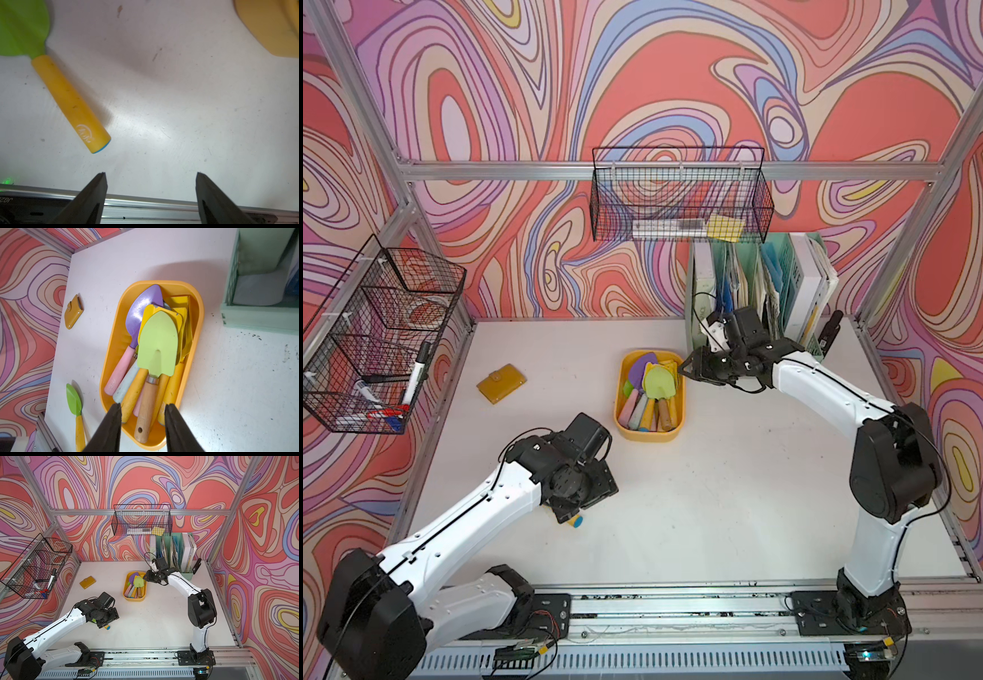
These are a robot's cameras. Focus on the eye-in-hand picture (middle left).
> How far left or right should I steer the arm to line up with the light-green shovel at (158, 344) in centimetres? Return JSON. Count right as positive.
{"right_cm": 2.0}
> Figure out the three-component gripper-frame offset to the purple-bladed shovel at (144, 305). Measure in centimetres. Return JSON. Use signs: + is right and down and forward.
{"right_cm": -0.3, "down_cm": -3.8, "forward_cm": 16.8}
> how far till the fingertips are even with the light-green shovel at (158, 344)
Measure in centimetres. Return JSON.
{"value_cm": 12.3}
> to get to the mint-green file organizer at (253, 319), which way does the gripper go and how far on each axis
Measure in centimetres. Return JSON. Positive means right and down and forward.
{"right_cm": 11.8, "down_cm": -4.5, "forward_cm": 7.2}
